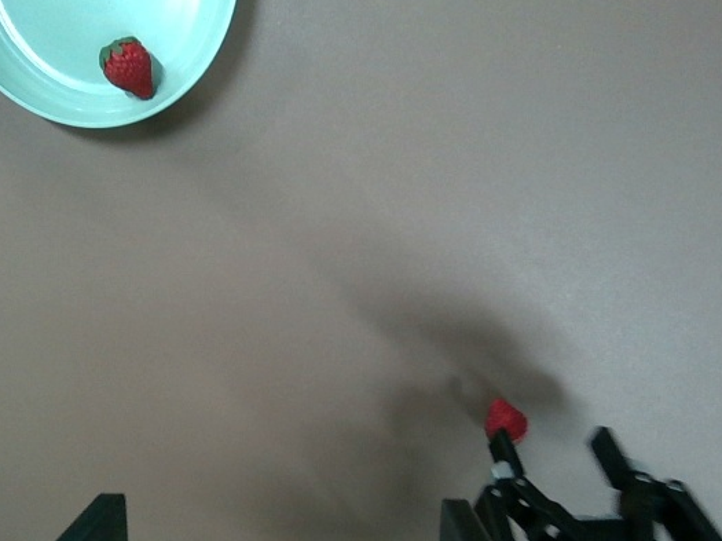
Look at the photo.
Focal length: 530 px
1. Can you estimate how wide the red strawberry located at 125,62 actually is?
~2.9 cm
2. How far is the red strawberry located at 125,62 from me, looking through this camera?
~33.1 cm
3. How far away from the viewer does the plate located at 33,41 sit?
~35.3 cm
